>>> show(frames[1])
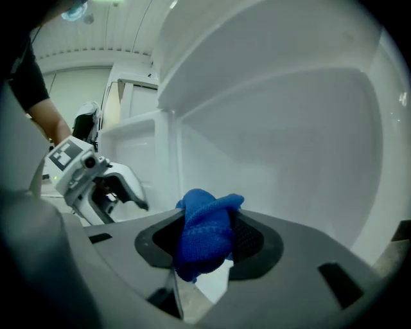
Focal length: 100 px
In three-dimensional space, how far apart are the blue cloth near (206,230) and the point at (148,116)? around 0.230 metres
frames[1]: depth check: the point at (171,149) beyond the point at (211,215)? yes
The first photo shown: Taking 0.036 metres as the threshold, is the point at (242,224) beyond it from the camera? yes
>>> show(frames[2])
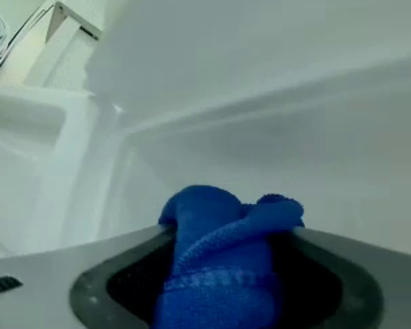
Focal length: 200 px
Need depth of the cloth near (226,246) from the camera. around 0.085 metres
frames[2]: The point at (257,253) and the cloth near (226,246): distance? around 0.014 metres
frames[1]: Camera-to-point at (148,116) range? around 0.182 metres
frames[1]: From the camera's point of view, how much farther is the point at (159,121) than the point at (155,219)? around 0.106 metres
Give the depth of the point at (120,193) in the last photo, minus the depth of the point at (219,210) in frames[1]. 0.051 metres
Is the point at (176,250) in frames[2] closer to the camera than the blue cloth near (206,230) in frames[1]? no
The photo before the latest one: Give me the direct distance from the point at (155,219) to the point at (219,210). around 0.058 metres
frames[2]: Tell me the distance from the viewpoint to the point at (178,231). around 0.097 metres
